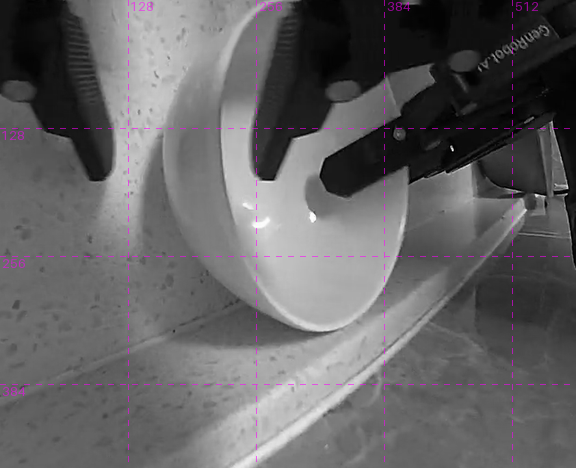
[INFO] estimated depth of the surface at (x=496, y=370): 13.2 centimetres
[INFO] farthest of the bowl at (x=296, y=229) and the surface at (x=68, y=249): the bowl at (x=296, y=229)
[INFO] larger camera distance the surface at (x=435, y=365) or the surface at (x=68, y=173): the surface at (x=435, y=365)
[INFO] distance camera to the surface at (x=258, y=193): 17.3 centimetres
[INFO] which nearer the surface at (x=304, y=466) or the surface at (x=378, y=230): the surface at (x=304, y=466)
